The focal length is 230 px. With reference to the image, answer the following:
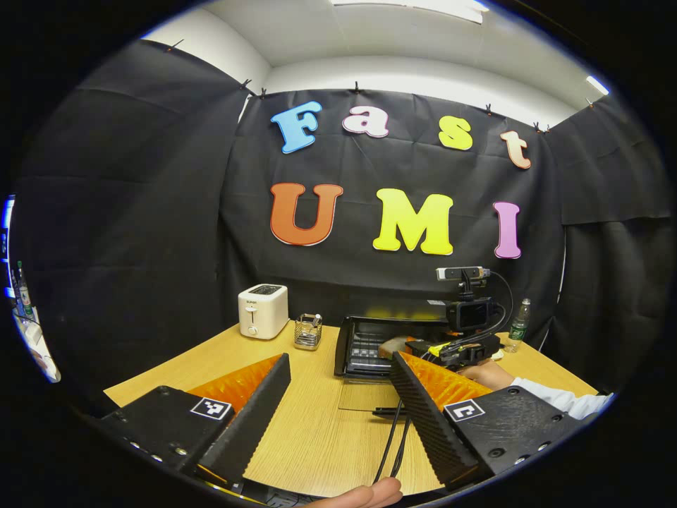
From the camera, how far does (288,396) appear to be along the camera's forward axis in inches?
14.12

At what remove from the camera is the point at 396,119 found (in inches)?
34.88

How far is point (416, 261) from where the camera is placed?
0.809m

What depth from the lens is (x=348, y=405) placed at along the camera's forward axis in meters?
0.346

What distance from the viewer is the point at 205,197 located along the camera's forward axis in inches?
30.19

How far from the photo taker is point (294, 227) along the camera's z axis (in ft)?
2.845

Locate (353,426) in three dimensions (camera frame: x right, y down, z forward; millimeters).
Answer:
(23, 340, 281)

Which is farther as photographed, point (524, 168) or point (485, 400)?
point (524, 168)

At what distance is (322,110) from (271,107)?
0.932ft

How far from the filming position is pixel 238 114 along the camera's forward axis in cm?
81.7

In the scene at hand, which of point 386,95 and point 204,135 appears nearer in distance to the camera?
point 204,135

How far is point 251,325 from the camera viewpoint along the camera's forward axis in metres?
0.591

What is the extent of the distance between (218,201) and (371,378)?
906mm

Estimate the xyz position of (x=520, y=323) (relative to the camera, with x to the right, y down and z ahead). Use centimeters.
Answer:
(55.7, 24.0, 49.3)

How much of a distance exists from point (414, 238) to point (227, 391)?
0.826m

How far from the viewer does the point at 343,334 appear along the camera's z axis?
1.418 ft

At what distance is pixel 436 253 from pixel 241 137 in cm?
103.6

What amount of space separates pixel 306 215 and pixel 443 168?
637 mm

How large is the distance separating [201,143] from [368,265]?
89.0 cm

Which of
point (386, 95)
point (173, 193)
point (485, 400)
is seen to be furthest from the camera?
point (386, 95)

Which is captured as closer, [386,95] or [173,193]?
[173,193]

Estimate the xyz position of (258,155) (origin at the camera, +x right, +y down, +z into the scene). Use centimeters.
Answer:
(-36.6, -50.7, 88.8)

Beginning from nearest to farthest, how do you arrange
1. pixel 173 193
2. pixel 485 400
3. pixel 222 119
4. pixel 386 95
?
1. pixel 485 400
2. pixel 173 193
3. pixel 222 119
4. pixel 386 95
